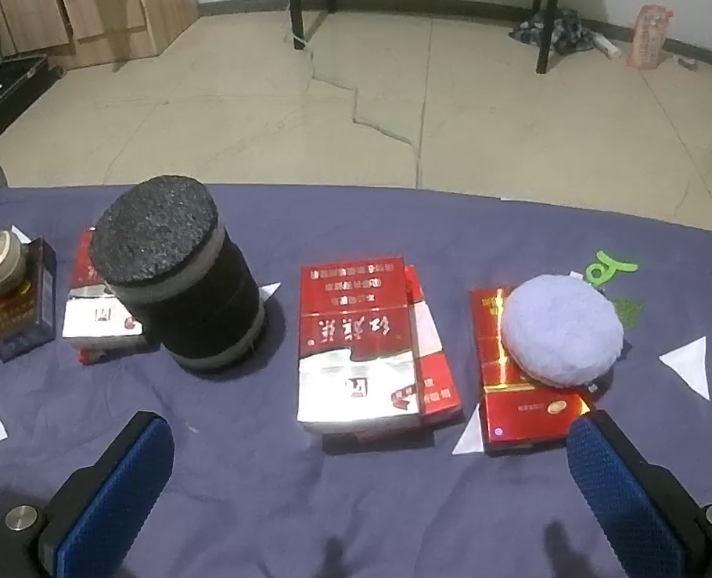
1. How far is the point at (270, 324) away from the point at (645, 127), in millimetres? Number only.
1319
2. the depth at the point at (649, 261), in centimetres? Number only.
29.9
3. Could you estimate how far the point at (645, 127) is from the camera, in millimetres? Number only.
1159
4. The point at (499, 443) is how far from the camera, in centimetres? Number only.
22.5
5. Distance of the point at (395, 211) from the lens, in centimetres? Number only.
33.7
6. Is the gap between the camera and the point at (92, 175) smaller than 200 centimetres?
yes
